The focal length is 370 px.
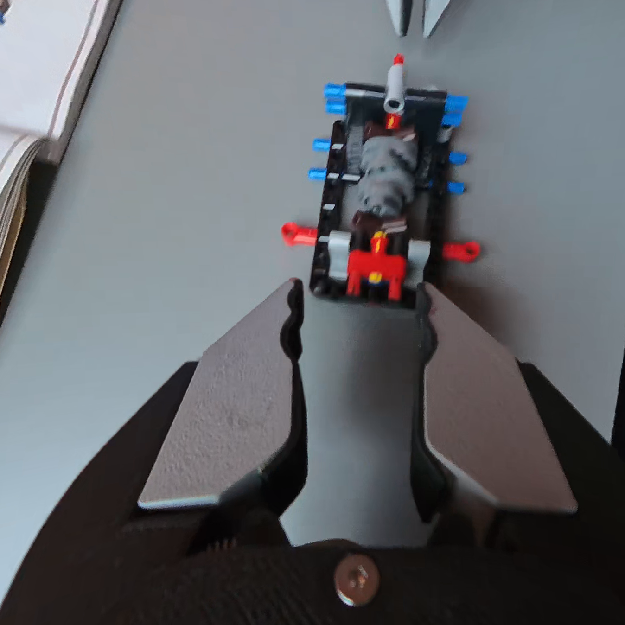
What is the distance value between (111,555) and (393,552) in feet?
0.14

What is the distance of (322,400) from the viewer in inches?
6.31

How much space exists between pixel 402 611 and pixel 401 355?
0.393 ft

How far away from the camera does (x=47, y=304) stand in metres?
0.19

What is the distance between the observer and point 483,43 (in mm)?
187

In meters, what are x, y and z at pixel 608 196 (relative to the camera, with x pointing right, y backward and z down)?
(0.143, -0.162, -0.056)

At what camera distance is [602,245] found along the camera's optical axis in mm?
158

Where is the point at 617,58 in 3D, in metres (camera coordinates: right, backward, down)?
(0.160, -0.176, -0.133)

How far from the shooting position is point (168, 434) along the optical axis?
0.08 m

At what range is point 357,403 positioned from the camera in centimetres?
15.8

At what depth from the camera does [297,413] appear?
7.9 cm

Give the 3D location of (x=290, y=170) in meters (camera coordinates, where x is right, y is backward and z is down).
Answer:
(-0.008, -0.186, -0.069)

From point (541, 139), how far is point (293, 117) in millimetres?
124

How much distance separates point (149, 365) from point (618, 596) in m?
0.17

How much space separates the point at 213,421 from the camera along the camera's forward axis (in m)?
0.08

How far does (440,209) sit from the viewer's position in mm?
162
